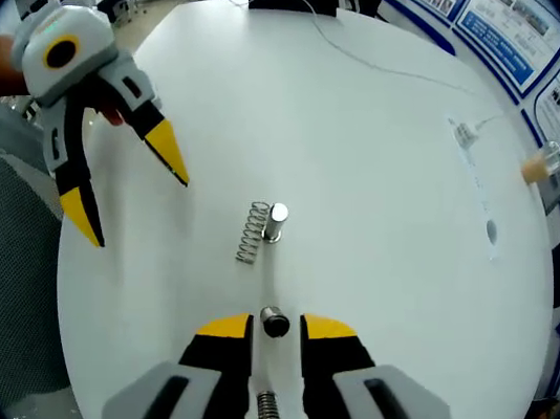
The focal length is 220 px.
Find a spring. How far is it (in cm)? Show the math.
Pixel: (251, 238)
Endpoints: (244, 261), (262, 202)
Size in pixels = √((262 − 244)² + (261 − 202)²) = 62 px
Real size ≈ 5.5 cm
Depth = focal length × real size ÷ size in pixels = 220 × 5.5 ÷ 62 = 19.5 cm
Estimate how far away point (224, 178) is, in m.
0.204
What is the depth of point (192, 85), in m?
0.246
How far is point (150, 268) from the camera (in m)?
0.168
